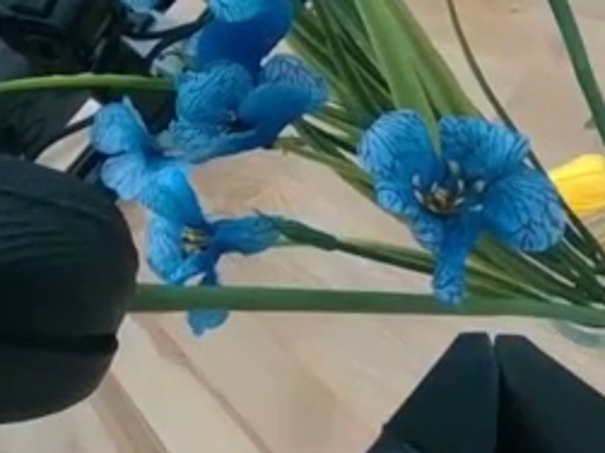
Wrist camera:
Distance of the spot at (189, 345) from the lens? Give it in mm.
Roughly 552 millimeters from the viewpoint.
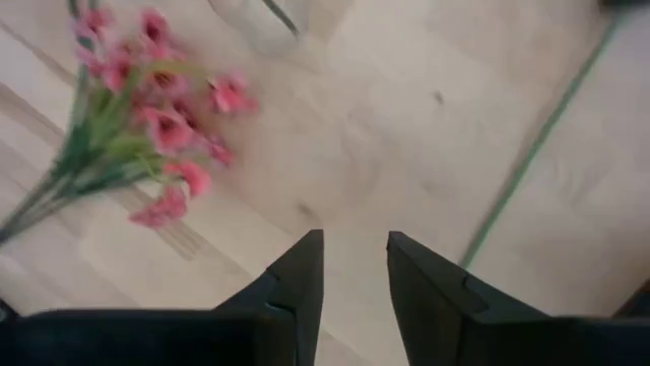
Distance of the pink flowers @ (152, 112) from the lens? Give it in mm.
Roughly 232 millimeters from the viewpoint.
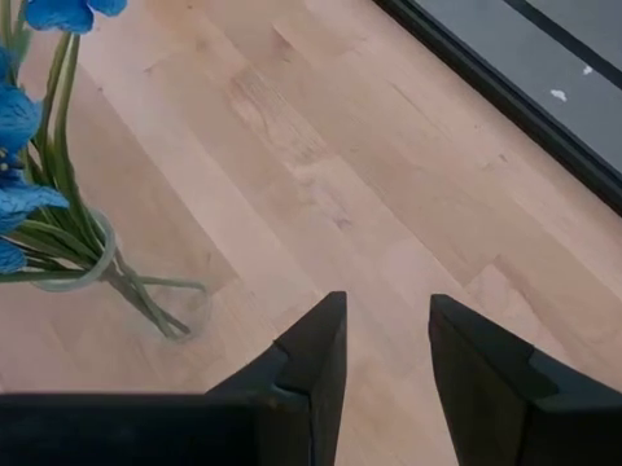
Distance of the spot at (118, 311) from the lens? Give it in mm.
Roughly 361 millimeters from the viewpoint.
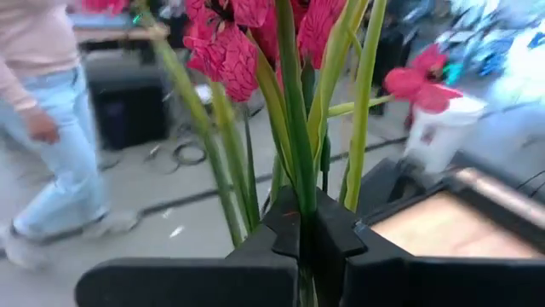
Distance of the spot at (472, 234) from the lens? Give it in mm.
Roughly 570 millimeters from the viewpoint.
